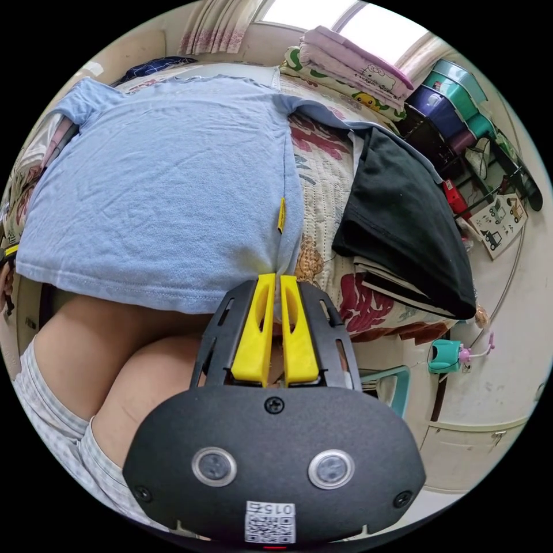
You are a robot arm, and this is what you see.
From the camera's viewpoint, the closer of the spot at (x=301, y=266) and the spot at (x=252, y=193) is the spot at (x=252, y=193).
Measured point to point, the spot at (x=374, y=167) and the spot at (x=341, y=265) are 7.9 inches apart.
Going straight from the spot at (x=301, y=266) to the spot at (x=319, y=253) covers 1.2 inches.
